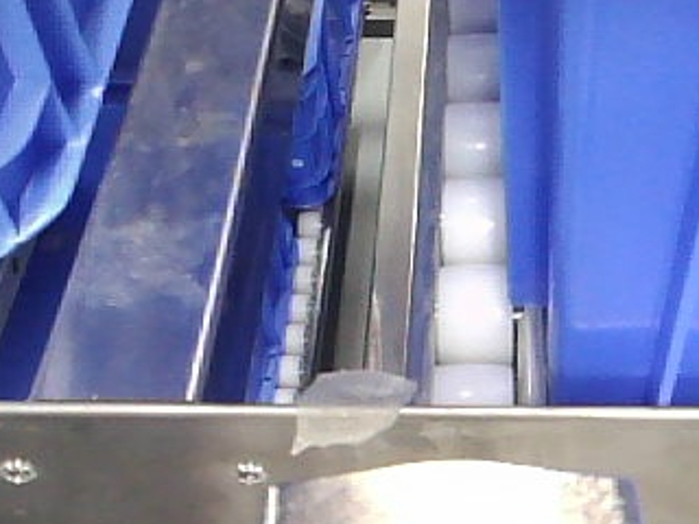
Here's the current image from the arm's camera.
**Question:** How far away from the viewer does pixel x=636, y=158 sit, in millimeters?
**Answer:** Approximately 208 mm

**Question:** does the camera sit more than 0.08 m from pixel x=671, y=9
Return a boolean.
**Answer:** True

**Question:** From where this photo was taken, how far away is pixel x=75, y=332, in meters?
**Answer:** Approximately 0.27 m

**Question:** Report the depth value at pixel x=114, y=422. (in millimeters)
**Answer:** Approximately 253 mm

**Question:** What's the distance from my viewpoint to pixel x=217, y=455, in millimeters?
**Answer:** Approximately 259 mm

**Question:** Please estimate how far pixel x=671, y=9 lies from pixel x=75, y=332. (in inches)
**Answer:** Approximately 6 in

